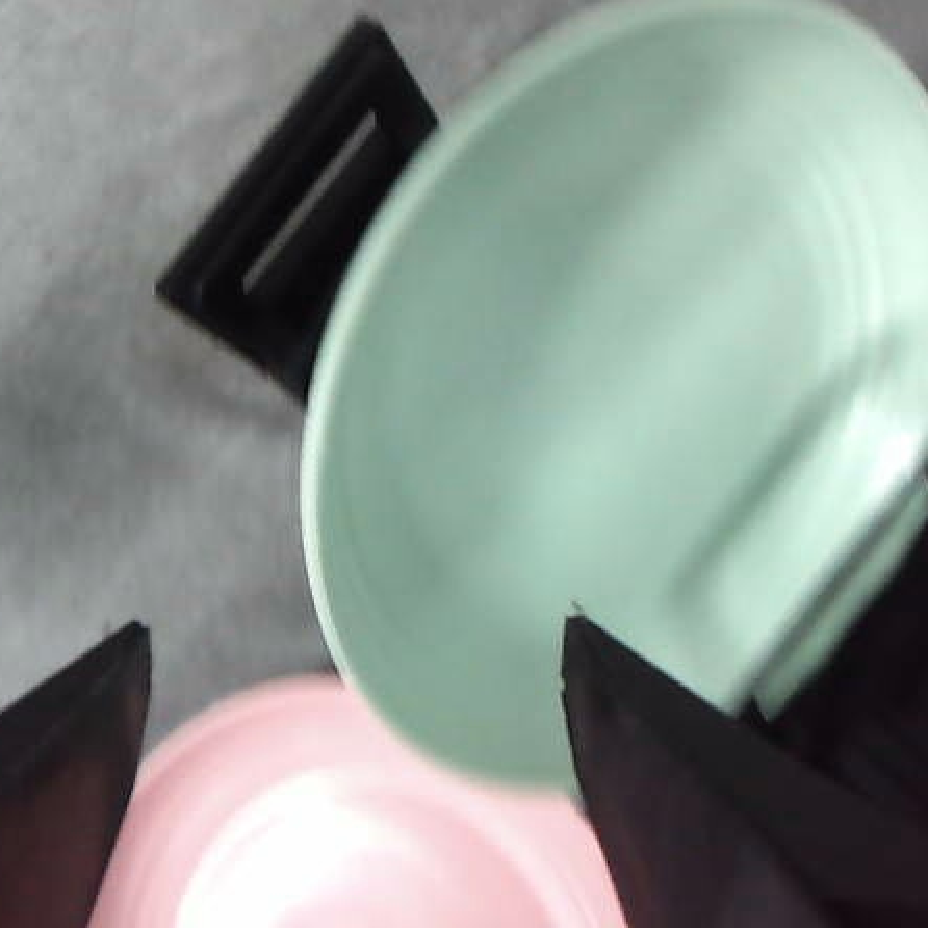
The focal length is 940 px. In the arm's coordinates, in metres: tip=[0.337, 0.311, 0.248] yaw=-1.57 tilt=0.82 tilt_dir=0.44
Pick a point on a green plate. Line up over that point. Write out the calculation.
Green plate: at (648, 346)
Going straight down, the gripper lands at: (618, 722)
Gap right in the picture ≈ 0.029 m
Gap up in the picture ≈ 0.091 m
Picture right, in the arm's axes = (cos(yaw), sin(yaw)) = (cos(-1.57), sin(-1.57)) = (0.001, -1.000)
Picture up, in the arm's axes = (-sin(yaw), cos(yaw)) = (1.000, 0.001)
Move = gap right × picture right + gap up × picture up = 0.029 × (0.001, -1.000) + 0.091 × (1.000, 0.001) = (0.091, -0.029) m
Goal = tip + move = (0.337, 0.311) + (0.091, -0.029) = (0.428, 0.282) m
Length of the move = √(0.091² + (-0.029)²) = 0.096 m
Lined up already (within 0.02 m)? 0.096 ≥ 0.02, so no
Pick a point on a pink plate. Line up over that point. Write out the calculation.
Pink plate: at (336, 827)
Going straight down, the gripper lands at: (618, 722)
Gap right in the picture ≈ -0.098 m
Gap up in the picture ≈ -0.034 m
Picture right, in the arm's axes = (cos(yaw), sin(yaw)) = (cos(-1.57), sin(-1.57)) = (0.001, -1.000)
Picture up, in the arm's axes = (-sin(yaw), cos(yaw)) = (1.000, 0.001)
Move = gap right × picture right + gap up × picture up = -0.098 × (0.001, -1.000) + (-0.034) × (1.000, 0.001) = (-0.034, 0.098) m
Goal = tip + move = (0.337, 0.311) + (-0.034, 0.098) = (0.303, 0.409) m
Length of the move = √((-0.034)² + 0.098²) = 0.104 m
Lined up already (within 0.02 m)? 0.104 ≥ 0.02, so no
